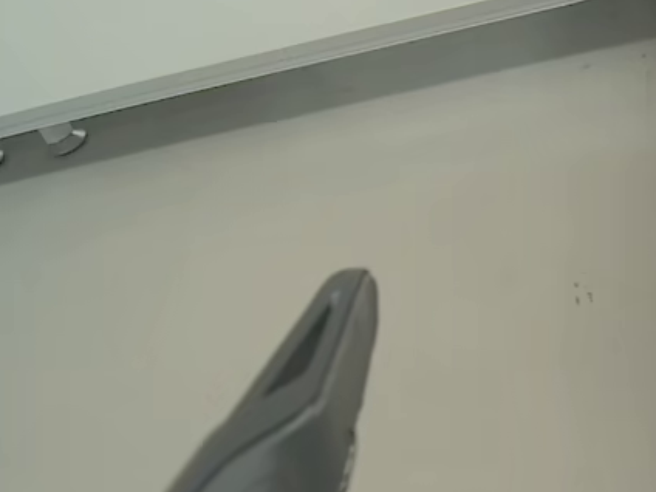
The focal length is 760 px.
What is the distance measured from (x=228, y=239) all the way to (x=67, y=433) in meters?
0.173

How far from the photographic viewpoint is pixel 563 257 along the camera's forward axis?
476mm

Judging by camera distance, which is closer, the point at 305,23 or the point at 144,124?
the point at 305,23

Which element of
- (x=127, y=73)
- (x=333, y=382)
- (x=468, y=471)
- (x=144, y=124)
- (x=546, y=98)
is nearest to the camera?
(x=333, y=382)

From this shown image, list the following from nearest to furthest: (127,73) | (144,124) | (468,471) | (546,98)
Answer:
1. (468,471)
2. (546,98)
3. (127,73)
4. (144,124)

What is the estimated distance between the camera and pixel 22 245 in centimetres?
70.4

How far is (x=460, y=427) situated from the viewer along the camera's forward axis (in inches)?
16.79

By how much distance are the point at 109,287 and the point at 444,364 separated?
28.9 centimetres

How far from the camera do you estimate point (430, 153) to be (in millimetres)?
593

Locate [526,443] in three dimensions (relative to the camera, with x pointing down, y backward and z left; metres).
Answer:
(0.108, -0.403, -0.108)

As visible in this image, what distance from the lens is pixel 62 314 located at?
62.3cm

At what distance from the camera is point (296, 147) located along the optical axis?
66.0 cm

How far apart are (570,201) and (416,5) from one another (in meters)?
0.204

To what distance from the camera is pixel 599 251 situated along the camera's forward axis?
468 mm

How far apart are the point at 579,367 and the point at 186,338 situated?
275 mm

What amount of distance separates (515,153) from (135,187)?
1.104 ft

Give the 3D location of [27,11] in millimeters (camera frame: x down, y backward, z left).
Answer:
(-178, -627, 222)

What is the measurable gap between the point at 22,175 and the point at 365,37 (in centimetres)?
36.7

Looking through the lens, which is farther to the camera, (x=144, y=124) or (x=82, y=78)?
(x=144, y=124)

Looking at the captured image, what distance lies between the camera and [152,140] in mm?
747

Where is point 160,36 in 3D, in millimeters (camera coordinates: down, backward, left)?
(-165, -632, 127)

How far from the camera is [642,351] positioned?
0.410m

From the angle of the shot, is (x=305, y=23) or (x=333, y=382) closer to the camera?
(x=333, y=382)
